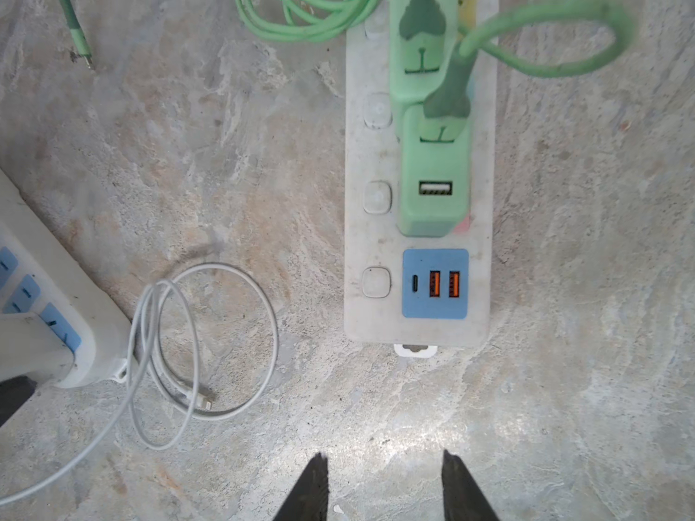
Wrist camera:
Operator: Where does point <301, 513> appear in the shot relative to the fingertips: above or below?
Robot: Below
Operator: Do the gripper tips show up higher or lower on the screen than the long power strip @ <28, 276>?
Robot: Lower
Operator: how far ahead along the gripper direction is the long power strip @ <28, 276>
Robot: About 13.6 centimetres
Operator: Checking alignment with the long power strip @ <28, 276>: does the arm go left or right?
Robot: Left
